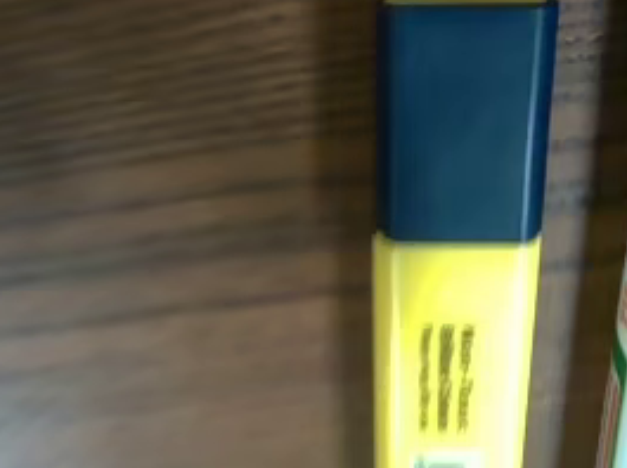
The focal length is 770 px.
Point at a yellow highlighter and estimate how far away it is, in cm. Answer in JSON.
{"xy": [467, 39], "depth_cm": 9.6}
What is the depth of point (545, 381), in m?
0.14
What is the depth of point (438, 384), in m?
0.12
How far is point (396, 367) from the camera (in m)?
0.12
